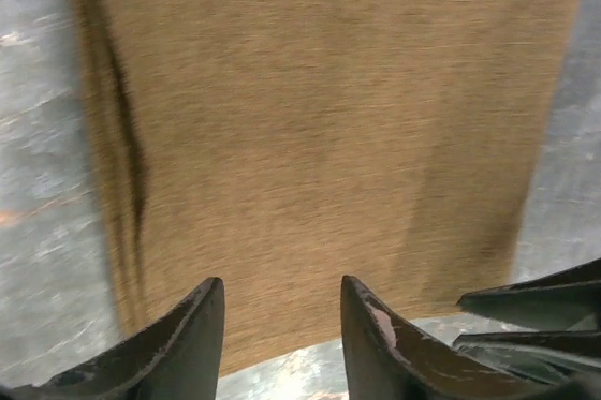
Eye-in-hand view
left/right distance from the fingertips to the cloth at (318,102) right 1.7 centimeters
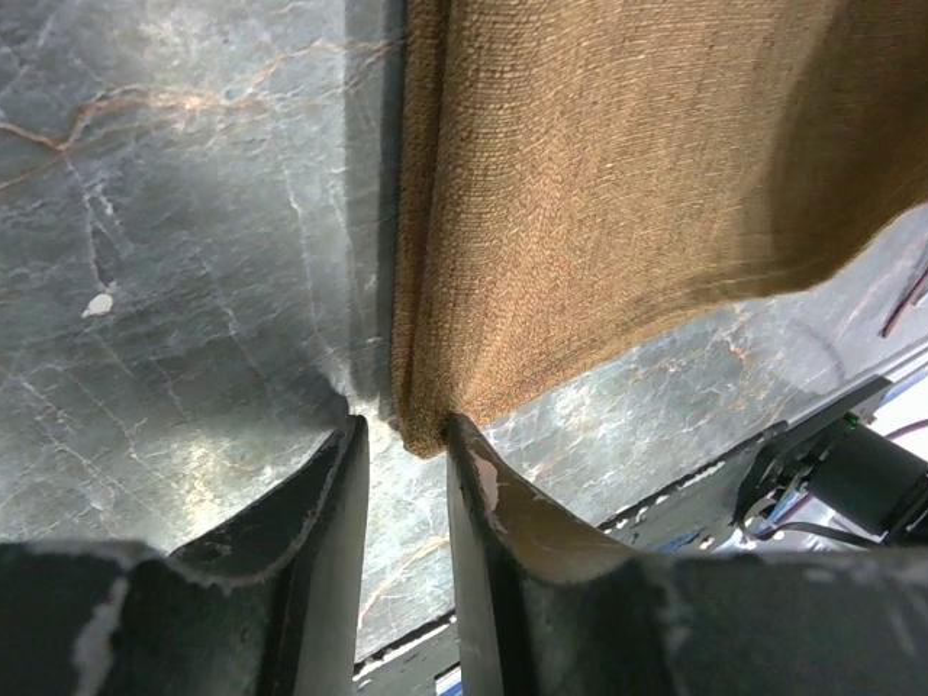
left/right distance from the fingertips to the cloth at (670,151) right 7.0 centimeters
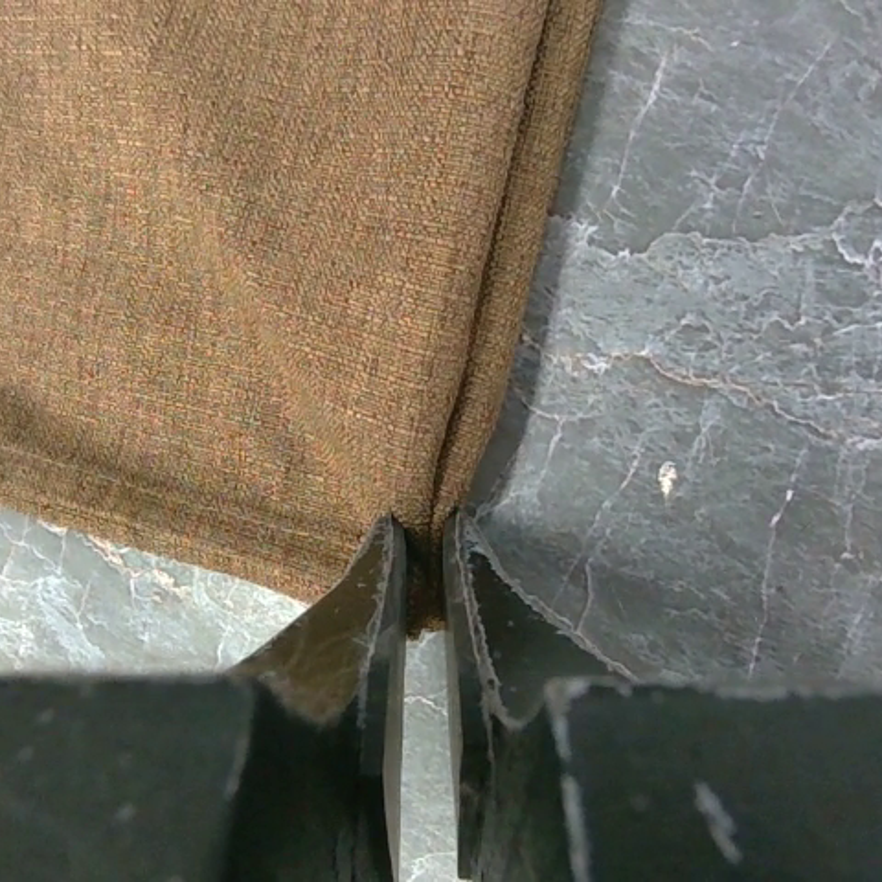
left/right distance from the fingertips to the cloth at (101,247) left 7.2 centimeters
